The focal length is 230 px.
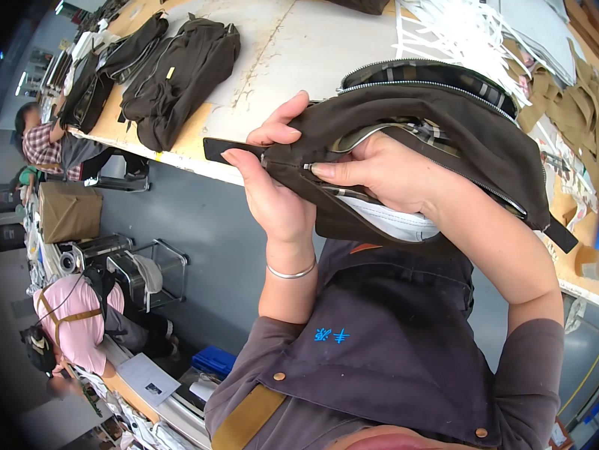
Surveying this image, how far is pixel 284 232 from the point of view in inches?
7.86

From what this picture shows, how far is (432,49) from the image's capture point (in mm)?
266

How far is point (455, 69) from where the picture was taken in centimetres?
14.9

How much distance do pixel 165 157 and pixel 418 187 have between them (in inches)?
18.73

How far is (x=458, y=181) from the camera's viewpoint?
15.5cm

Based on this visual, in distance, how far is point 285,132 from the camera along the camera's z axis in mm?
158

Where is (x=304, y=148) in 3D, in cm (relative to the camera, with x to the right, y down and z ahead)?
(0.4, -6.1, 17.8)

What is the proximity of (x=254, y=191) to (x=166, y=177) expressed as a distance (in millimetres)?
1504

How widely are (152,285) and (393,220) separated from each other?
1.278 metres

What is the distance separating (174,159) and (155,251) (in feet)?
4.379

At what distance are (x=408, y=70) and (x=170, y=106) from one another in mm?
399

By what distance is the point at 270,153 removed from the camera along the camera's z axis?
175 mm

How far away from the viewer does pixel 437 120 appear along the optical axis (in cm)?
15.5

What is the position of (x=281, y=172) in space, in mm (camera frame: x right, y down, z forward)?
(-15, -43, 186)

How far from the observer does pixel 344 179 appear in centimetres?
18.8

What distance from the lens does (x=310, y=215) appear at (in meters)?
0.230

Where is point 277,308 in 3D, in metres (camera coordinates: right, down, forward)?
(-0.030, 0.112, 0.296)

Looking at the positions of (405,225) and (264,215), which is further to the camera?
(405,225)

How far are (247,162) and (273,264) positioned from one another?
120mm
